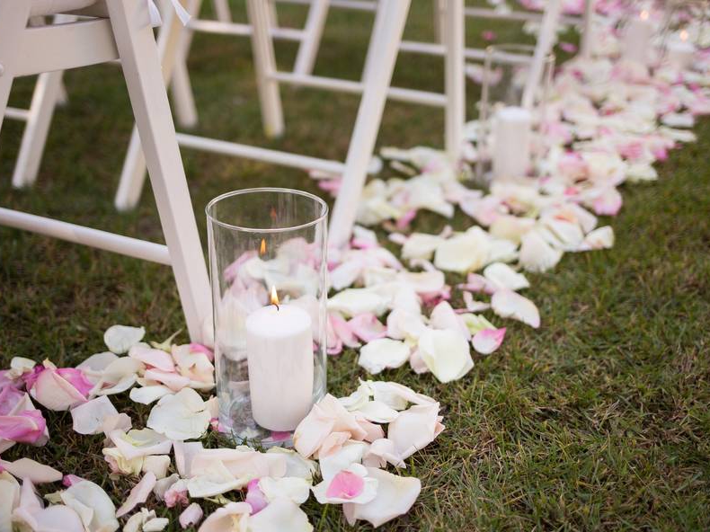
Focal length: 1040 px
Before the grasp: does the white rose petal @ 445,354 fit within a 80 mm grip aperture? Yes.
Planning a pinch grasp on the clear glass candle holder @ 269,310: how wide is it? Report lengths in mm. 89
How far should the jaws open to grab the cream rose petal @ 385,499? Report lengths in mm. 40
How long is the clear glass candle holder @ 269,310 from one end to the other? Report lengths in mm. 205
